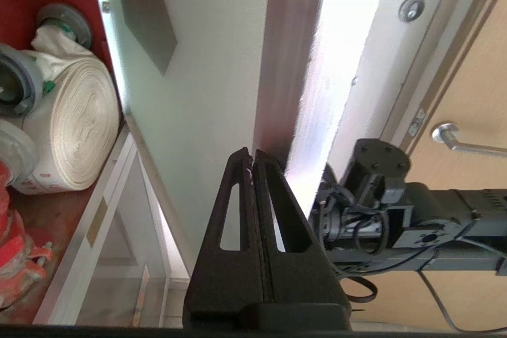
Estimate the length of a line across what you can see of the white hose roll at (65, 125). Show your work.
Physical size ≈ 21.6 cm
Edges: (65, 69), (66, 190)
Size in pixels = √((66 - 65)² + (190 - 69)²) = 121 px
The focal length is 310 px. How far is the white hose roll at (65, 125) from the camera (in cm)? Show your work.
Distance = focal length × physical size / size in pixels = 310 × 21.6 / 121 = 55.3 cm
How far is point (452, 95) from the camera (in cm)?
68.5
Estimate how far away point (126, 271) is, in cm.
73.4
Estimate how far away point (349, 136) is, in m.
0.896
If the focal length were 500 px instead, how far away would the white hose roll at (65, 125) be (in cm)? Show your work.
Distance = focal length × physical size / size in pixels = 500 × 21.6 / 121 = 89.3 cm
